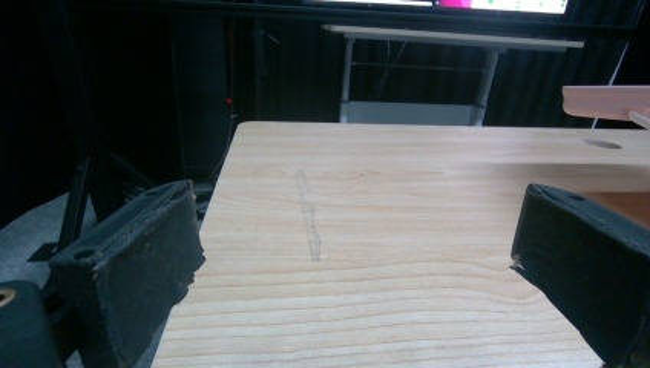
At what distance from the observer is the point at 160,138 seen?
1048 millimetres

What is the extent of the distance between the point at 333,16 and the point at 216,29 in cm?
39.6

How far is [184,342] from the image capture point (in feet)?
0.533

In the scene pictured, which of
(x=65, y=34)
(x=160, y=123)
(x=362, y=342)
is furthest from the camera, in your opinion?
(x=160, y=123)

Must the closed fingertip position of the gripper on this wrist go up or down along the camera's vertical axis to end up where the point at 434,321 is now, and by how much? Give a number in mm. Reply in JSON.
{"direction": "down", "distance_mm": 70}

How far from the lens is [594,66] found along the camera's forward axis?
1.198m

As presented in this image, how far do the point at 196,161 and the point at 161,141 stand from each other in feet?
0.427

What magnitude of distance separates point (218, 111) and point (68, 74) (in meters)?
0.459

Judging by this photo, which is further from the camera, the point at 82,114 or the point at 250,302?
the point at 82,114

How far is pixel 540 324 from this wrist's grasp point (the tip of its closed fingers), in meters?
0.153

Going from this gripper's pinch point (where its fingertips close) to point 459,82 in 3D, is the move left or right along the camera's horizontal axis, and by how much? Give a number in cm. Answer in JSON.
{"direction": "right", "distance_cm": 46.5}

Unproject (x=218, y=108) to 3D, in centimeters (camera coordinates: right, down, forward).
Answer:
(-33.9, -24.2, 105.6)

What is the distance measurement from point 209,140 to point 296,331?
1029 millimetres

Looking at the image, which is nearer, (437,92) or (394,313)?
(394,313)

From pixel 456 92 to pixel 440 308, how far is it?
1.150m

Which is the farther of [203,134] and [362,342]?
[203,134]

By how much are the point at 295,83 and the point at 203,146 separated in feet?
1.221

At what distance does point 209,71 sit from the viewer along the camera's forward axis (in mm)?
1005

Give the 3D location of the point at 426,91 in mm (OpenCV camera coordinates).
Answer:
(361, -331, 1180)

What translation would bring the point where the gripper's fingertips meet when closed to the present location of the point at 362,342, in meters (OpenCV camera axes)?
(0.010, 0.074, 0.056)

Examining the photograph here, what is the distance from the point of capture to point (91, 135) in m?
0.693

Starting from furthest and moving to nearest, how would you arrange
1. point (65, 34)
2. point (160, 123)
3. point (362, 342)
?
point (160, 123)
point (65, 34)
point (362, 342)

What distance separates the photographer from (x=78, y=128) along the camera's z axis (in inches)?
26.77

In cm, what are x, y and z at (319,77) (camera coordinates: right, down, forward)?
(-1.9, -35.3, 110.0)

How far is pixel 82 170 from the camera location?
703mm

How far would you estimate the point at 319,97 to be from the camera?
112.9 centimetres

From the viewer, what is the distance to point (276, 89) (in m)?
1.101
